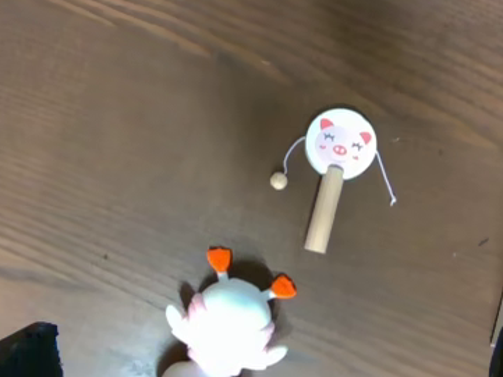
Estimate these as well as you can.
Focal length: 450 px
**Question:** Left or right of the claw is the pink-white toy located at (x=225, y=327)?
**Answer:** In this image, the pink-white toy located at (x=225, y=327) sits on the gripper's left.

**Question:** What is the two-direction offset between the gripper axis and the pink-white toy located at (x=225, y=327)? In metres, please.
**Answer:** The in-plane displacement from the gripper axis to the pink-white toy located at (x=225, y=327) amounts to 0.026 m left and 0.119 m down.

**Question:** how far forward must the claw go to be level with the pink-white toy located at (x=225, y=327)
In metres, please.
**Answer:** Projected onto the approach axis, the distance from the fingertips to the pink-white toy located at (x=225, y=327) comes to 0.133 m.

